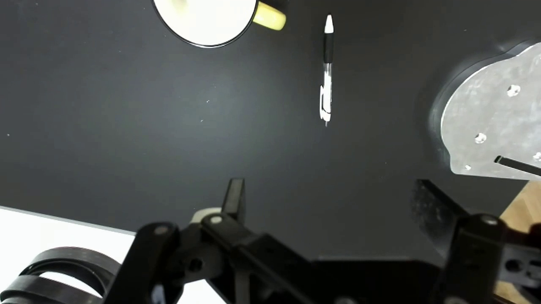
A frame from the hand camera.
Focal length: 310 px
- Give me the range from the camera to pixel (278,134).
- The depth is 430 mm.
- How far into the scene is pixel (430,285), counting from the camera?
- About 85 mm from the camera.
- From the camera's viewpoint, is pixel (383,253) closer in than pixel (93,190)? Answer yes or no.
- no
